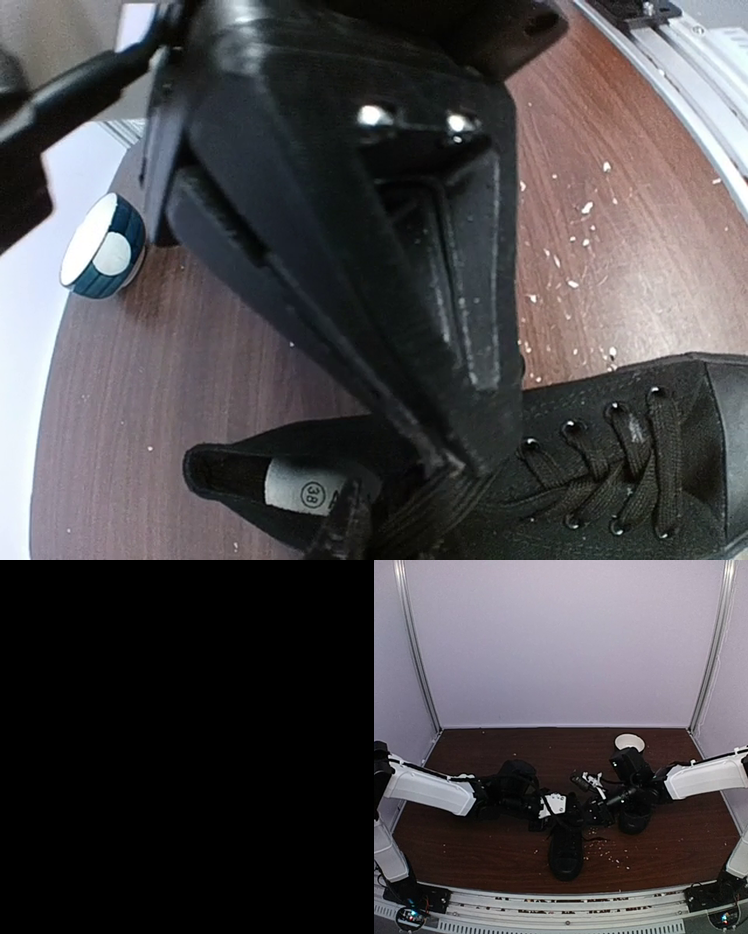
how far forward must the claw go to be level with the size label at [301, 488]
Reply in plain English.
Answer:
5.2 centimeters forward.
State the lateral offset of the size label at [301, 488] with respect to the gripper tips. Reply in plain English.
Answer:
4.1 centimeters to the left, approximately.
